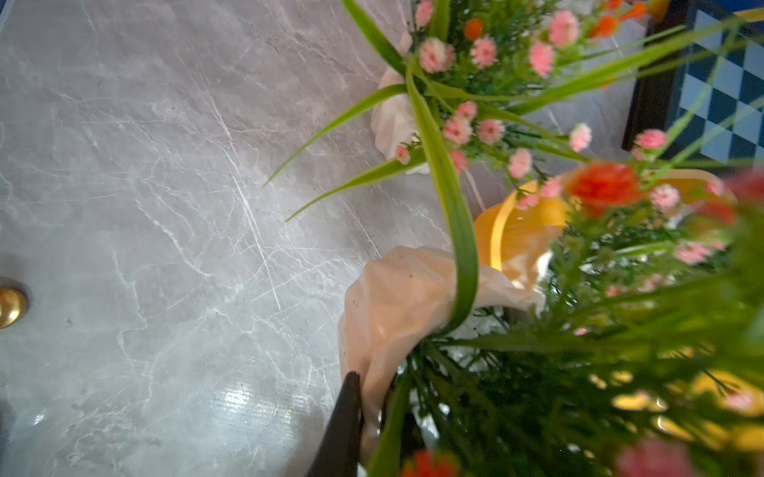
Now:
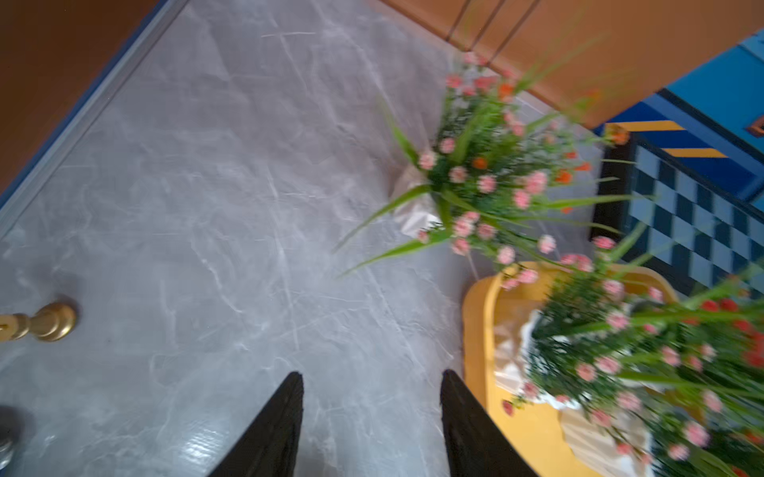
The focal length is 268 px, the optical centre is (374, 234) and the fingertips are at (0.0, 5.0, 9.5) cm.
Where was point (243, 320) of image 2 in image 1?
[214, 284]
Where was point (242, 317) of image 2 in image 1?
[212, 281]
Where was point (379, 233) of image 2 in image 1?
[360, 167]
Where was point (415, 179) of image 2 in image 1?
[392, 80]
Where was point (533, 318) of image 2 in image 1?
[551, 247]
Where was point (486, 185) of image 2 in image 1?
[482, 55]
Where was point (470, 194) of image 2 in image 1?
[463, 81]
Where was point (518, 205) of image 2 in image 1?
[535, 72]
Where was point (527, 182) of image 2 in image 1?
[548, 29]
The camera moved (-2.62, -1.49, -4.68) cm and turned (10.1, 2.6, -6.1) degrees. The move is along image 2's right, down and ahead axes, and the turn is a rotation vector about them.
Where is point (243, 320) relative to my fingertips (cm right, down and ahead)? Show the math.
Same point in image 1: (214, 284)
Lens distortion: small
Without the rotation = (214, 284) rotated by (-10.1, -2.6, 6.1) degrees = (182, 318)
Disparity in x = 182 - 243 = -61 px
Pixels from centre = 182 - 374 = -192 px
Depth = (focal length * move right - pixels from centre * move ahead) / disparity = (268 * (-2.62) - (-192) * (-4.68)) / (-61) = (-702.16 - 898.56) / (-61) = -1600.72 / (-61) = 26.2 cm
Right of the camera: about -12.7 cm
Down from the camera: about 7.9 cm
From the fingertips = (right, down, depth) - fingertips = (-12.7, 7.9, 26.2) - (0.0, 5.0, 9.5) = (-12.7, 2.9, 16.7) cm
If I closed now, would that point be between the fingertips? no
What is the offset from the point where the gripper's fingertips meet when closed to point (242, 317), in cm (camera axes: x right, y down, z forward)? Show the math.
Same point in image 1: (212, 281)
Lens distortion: small
Without the rotation = (212, 281) rotated by (-10.1, -2.6, 6.1) degrees = (180, 314)
Disparity in x = 180 - 242 = -62 px
Pixels from centre = 180 - 374 = -194 px
Depth = (focal length * move right - pixels from centre * move ahead) / disparity = (268 * (-2.62) - (-194) * (-4.68)) / (-62) = (-702.16 - 907.92) / (-62) = -1610.08 / (-62) = 26.0 cm
Right of the camera: about -12.8 cm
Down from the camera: about 7.6 cm
From the fingertips = (right, down, depth) - fingertips = (-12.8, 7.6, 26.0) - (0.0, 5.0, 9.5) = (-12.8, 2.6, 16.5) cm
If I closed now, would that point be between the fingertips? no
